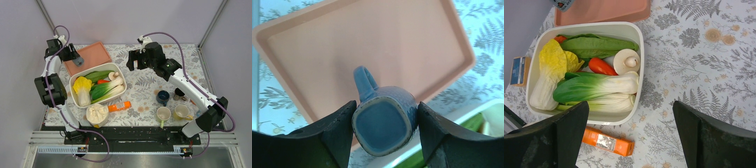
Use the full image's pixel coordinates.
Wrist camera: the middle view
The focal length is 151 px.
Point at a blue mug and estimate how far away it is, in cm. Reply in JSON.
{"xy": [384, 120], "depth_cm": 10.9}
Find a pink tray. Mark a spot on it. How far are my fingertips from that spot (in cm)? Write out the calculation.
Where the fingertips would meet: pixel (386, 104), depth: about 14.9 cm
Pink tray: pixel (344, 42), depth: about 25.7 cm
Forward = object depth - fingertip depth = 25.7 - 14.9 = 10.8 cm
Right of the fingertips: about -7.3 cm
Down from the fingertips: about -9.3 cm
Straight-line distance = sqrt(forward^2 + right^2 + down^2) = sqrt(10.8^2 + (-7.3)^2 + (-9.3)^2) = 16.0 cm
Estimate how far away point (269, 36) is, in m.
0.22
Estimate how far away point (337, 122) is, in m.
0.09
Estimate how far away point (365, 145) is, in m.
0.11
